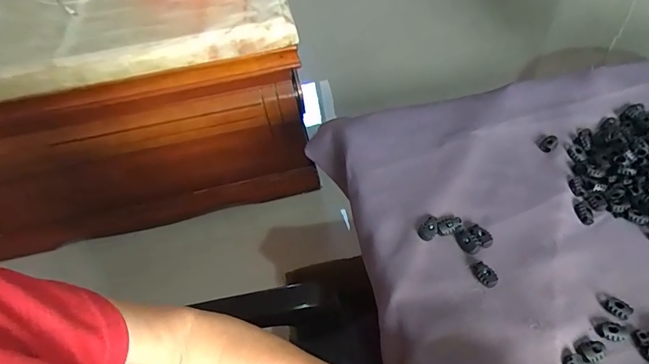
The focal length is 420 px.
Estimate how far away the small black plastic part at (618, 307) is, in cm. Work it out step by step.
Edges: (600, 299), (628, 319)
True size ≈ 3.1 cm
Size in pixels = √((628 − 600)² + (319 − 299)²) = 34 px
Depth = focal length × true size ÷ size in pixels = 420 × 3.1 ÷ 34 = 38.3 cm
